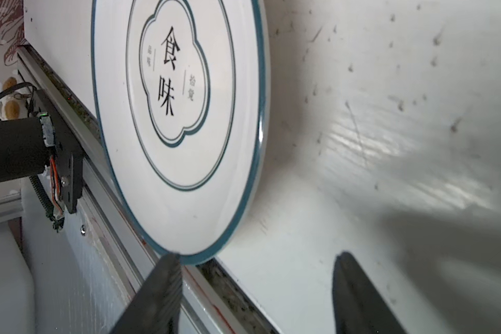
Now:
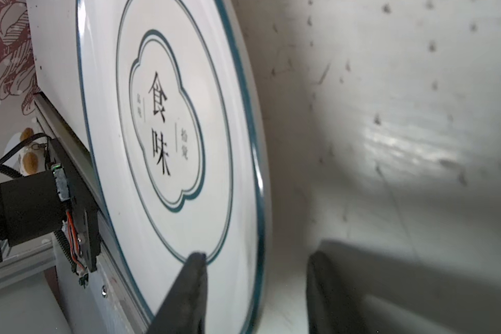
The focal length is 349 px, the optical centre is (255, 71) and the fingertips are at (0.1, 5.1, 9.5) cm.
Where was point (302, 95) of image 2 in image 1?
[298, 50]
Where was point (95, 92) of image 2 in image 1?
[106, 42]
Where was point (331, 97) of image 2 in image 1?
[320, 52]
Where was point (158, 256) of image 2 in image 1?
[150, 185]
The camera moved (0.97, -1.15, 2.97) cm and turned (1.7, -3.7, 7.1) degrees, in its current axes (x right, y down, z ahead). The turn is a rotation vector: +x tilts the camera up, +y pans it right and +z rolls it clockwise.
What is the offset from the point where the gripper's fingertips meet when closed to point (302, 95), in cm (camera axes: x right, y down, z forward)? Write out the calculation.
Match in image 1: (298, 50)
Lens distortion: small
With the camera's turn undone = (298, 50) rotated by (-1.7, 3.7, -7.1) degrees = (319, 54)
Disparity in y = 54 − 95 = -41 px
Pixels from centre = 54 − 71 = -17 px
Depth = (focal length × move down − pixels from centre × move ahead) / disparity = (349 × (-1.15) − (-17) × 2.97) / (-41) = (-401.35 − (-50.49)) / (-41) = -350.86 / (-41) = 8.6 cm
Right of the camera = (x − centre x) × depth / focal length = (302 − 255) × 8.6 / 349 = 1.2 cm
Down from the camera = (y − centre y) × depth / focal length = (95 − 71) × 8.6 / 349 = 0.6 cm
From the fingertips = (right, down, depth) − fingertips = (1.2, 0.6, 8.6) − (0.1, 5.1, 9.5) = (1.1, -4.5, -0.9) cm
Between the fingers? no
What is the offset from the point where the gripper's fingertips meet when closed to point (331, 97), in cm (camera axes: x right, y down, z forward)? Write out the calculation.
Match in image 1: (320, 52)
Lens distortion: small
With the camera's turn undone = (320, 52) rotated by (-1.7, 3.7, -7.1) degrees = (341, 53)
Disparity in y = 53 − 97 = -44 px
Pixels from centre = 53 − 71 = -18 px
Depth = (focal length × move down − pixels from centre × move ahead) / disparity = (349 × (-1.15) − (-18) × 2.97) / (-44) = (-401.35 − (-53.46)) / (-44) = -347.89 / (-44) = 7.9 cm
Right of the camera = (x − centre x) × depth / focal length = (331 − 255) × 7.9 / 349 = 1.7 cm
Down from the camera = (y − centre y) × depth / focal length = (97 − 71) × 7.9 / 349 = 0.6 cm
From the fingertips = (right, down, depth) − fingertips = (1.7, 0.6, 7.9) − (0.1, 5.1, 9.5) = (1.6, -4.5, -1.6) cm
Between the fingers? no
